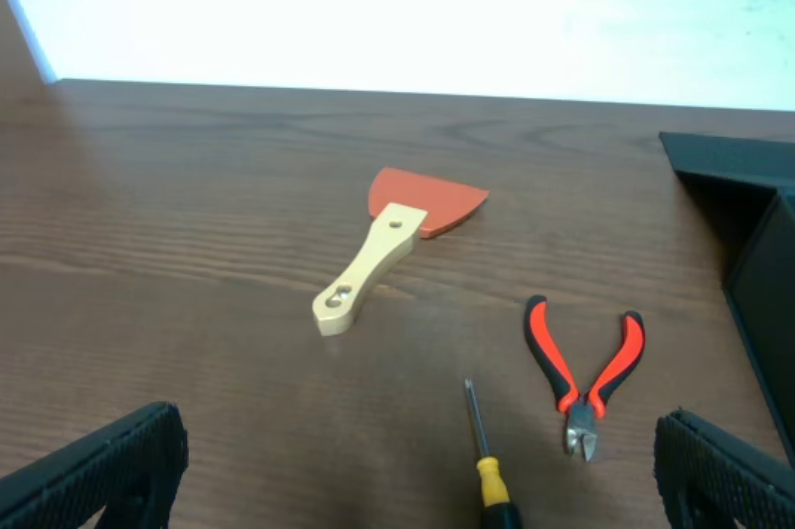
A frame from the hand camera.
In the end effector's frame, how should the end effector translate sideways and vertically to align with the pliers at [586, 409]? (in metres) 0.087 metres right, then 0.108 metres down
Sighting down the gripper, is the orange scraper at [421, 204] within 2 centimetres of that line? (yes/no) no
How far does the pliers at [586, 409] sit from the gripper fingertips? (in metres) 0.185 metres
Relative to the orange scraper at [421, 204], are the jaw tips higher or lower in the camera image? lower
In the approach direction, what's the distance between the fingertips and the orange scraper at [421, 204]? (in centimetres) 29.7 centimetres
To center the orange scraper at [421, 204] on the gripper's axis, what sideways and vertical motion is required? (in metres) 0.001 metres left, then 0.056 metres down
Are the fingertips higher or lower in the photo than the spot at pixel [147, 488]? higher
